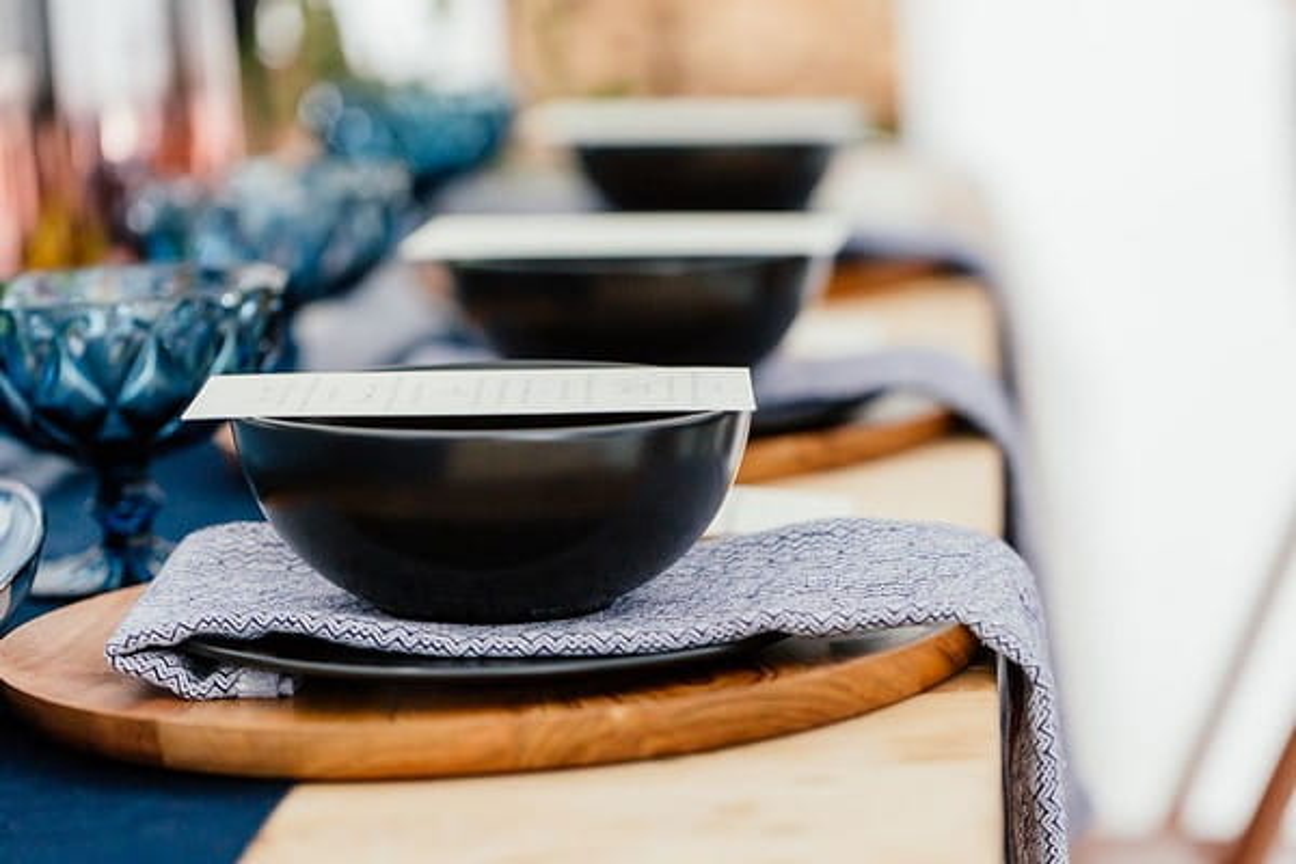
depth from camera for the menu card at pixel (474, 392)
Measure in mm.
The depth is 1131mm.

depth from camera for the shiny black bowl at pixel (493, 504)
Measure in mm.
The depth is 1083mm.

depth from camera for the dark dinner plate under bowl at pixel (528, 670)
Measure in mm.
The depth is 1081mm.

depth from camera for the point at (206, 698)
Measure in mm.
The depth is 1092mm.

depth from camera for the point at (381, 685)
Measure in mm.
The depth is 1109mm.

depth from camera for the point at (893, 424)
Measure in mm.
The depth is 1555mm.

